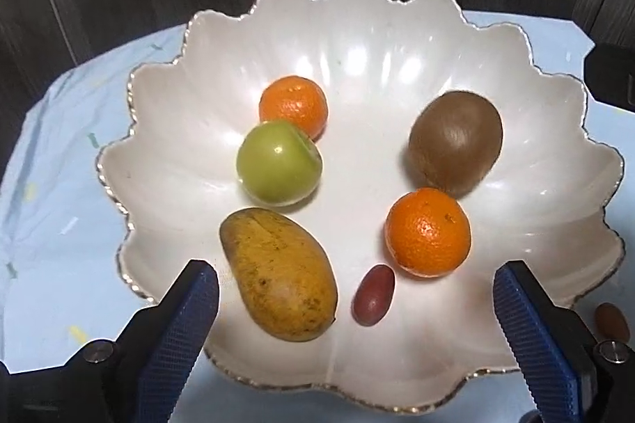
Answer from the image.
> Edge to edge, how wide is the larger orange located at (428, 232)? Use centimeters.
approx. 4.4 centimeters
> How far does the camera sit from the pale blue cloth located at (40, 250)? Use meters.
approx. 0.212 meters
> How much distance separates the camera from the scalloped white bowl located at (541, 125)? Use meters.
approx. 0.265 meters
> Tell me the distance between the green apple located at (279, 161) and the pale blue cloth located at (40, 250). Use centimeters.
approx. 17.0 centimeters
